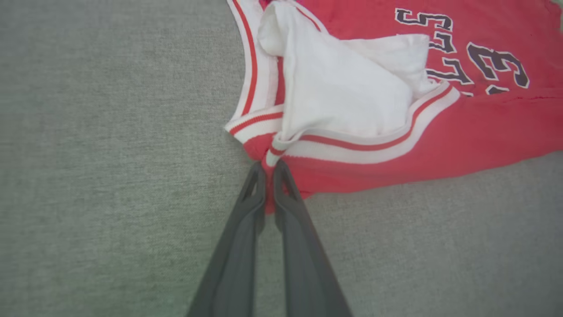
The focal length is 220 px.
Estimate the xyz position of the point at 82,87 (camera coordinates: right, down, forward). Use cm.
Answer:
(-12.1, -3.8, 12.6)

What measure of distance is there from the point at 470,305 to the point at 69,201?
0.252 m

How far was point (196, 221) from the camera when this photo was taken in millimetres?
115

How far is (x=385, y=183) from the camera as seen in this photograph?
0.139m

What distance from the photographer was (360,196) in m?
0.137

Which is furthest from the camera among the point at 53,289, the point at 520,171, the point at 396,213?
the point at 520,171

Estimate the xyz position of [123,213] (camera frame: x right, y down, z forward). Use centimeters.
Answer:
(-8.2, 3.3, 11.0)

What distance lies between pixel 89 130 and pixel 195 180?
66 millimetres

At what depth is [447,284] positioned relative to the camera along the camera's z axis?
135mm

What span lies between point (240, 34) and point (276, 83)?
0.173 feet

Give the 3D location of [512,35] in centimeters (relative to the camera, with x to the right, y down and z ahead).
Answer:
(26.5, -13.2, 23.1)

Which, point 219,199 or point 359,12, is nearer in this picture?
point 219,199

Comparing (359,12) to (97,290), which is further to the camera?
(359,12)

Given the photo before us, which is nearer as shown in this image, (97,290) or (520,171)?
(97,290)

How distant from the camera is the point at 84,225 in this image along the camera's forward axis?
10.5 centimetres

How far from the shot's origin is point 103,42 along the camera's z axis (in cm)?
13.8

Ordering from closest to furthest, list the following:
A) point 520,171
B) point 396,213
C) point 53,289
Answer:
point 53,289
point 396,213
point 520,171

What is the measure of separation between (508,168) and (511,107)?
0.058 meters

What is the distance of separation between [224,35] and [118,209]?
0.131 m

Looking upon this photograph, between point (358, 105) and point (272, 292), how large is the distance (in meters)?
0.112

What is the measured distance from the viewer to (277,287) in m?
0.115

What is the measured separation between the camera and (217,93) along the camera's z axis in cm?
13.9

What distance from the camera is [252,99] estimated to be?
140mm
